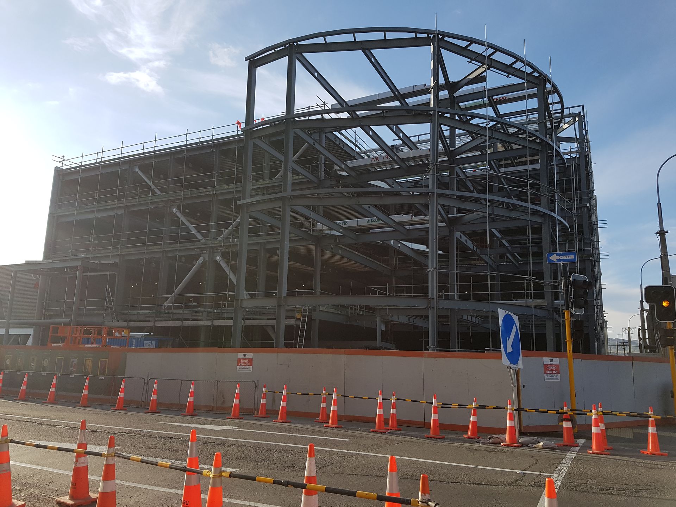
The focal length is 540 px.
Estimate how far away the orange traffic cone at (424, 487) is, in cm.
393.2
